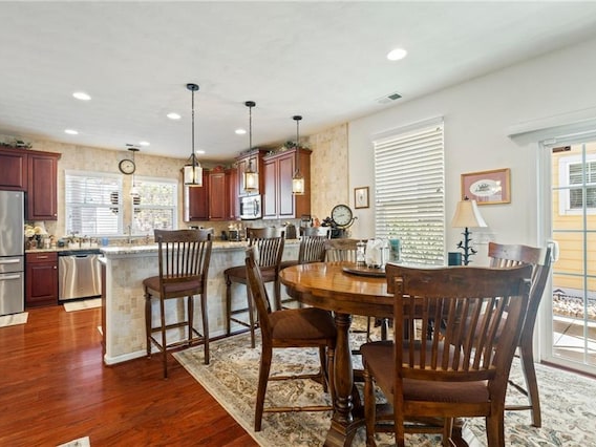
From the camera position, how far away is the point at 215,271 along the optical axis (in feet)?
10.7

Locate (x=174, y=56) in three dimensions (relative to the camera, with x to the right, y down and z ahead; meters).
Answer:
(-1.06, -1.44, 2.57)

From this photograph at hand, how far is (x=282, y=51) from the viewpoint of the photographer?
257 centimetres

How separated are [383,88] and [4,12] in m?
3.22

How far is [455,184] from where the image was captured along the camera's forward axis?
3399 millimetres

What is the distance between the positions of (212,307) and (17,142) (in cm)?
430

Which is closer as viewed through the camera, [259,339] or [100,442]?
[100,442]

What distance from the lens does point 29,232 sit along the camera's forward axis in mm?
4730

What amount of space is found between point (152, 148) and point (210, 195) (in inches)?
58.7

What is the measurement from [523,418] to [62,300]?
19.1 feet

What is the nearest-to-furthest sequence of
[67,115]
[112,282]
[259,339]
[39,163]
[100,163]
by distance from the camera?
[112,282] < [259,339] < [67,115] < [39,163] < [100,163]

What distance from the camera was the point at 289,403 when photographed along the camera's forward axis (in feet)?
6.80

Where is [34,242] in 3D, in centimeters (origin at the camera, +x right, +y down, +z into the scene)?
(-426, 31, 472)

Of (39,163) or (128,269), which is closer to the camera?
(128,269)

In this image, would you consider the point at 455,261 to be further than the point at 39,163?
No

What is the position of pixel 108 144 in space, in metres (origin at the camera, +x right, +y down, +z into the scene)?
(-3.38, -1.41, 5.27)

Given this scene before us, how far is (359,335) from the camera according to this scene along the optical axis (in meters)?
3.37

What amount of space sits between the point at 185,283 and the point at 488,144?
3203 millimetres

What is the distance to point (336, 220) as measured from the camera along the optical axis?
4405 mm

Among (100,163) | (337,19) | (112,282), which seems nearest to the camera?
(337,19)

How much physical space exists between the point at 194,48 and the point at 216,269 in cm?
210

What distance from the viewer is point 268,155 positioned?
535 centimetres

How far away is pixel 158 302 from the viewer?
9.35 feet
